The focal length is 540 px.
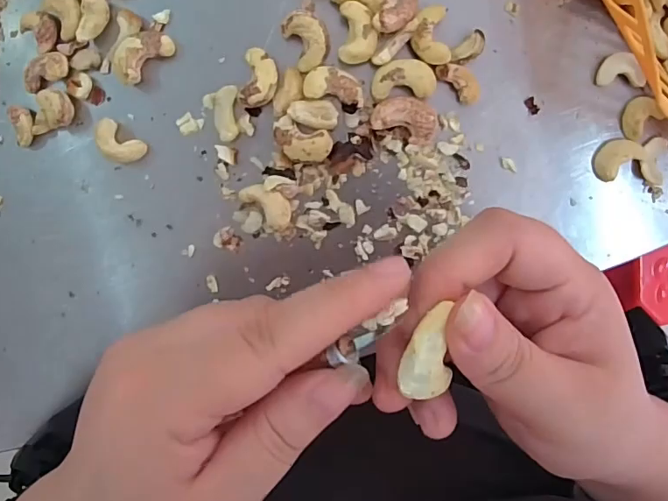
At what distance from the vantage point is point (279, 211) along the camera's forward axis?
0.732 feet

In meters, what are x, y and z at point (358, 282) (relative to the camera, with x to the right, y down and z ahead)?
(0.006, 0.008, 0.137)

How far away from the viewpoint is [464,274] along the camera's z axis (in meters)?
0.142

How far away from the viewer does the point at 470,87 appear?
21.5 cm

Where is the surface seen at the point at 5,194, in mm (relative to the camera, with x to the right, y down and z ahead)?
(-164, -27, 232)

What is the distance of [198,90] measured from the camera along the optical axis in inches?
8.80

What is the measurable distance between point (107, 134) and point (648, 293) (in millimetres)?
486

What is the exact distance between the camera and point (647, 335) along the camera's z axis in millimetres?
232

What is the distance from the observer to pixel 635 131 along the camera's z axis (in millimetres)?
219

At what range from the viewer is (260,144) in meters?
0.228

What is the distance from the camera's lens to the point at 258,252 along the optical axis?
0.771 feet

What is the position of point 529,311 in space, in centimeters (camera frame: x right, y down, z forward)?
(5.9, 1.9, 15.5)

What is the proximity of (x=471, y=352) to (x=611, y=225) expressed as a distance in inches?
5.63

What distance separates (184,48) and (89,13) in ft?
0.160

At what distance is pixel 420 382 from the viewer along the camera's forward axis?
0.460 feet
